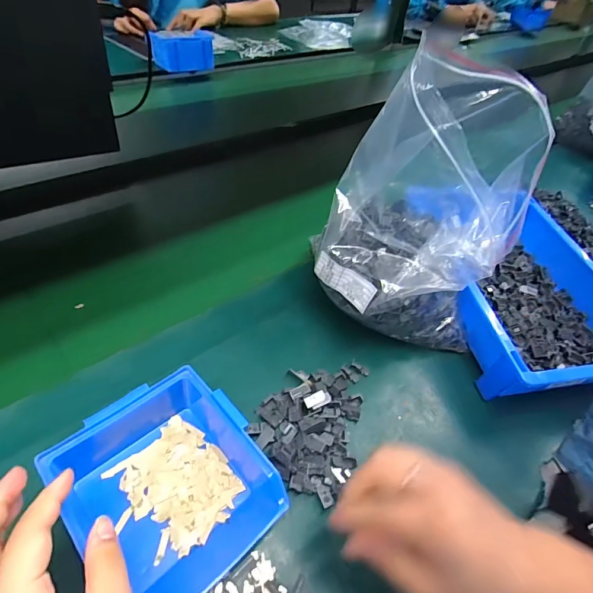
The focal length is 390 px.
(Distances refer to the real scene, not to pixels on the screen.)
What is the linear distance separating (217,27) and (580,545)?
1479 mm

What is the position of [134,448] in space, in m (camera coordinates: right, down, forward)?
(-0.138, 0.129, 0.328)

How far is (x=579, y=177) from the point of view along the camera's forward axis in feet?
2.970

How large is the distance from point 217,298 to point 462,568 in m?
0.335

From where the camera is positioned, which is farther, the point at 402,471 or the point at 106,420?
the point at 106,420

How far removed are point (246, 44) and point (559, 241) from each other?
1004 mm

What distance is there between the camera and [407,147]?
0.385 metres

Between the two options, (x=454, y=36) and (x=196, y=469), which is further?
(x=454, y=36)

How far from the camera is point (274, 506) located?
285 millimetres

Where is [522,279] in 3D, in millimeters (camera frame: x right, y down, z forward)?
(310, -24, 530)

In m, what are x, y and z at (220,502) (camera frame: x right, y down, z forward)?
(-0.061, 0.166, 0.311)

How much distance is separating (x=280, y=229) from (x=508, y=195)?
299mm

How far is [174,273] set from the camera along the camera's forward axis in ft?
1.573

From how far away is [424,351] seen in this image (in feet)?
1.512

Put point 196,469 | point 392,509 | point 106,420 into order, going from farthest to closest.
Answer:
point 196,469 > point 106,420 > point 392,509

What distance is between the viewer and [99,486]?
1.005ft

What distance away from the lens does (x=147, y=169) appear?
612 mm

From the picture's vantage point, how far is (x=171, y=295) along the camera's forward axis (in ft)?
1.477

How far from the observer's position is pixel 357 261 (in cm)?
38.6

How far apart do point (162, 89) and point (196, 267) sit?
58.9cm

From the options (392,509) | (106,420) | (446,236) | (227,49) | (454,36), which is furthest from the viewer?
(454,36)

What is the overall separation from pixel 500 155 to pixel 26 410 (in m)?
0.504

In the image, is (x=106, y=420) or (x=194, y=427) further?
(x=194, y=427)
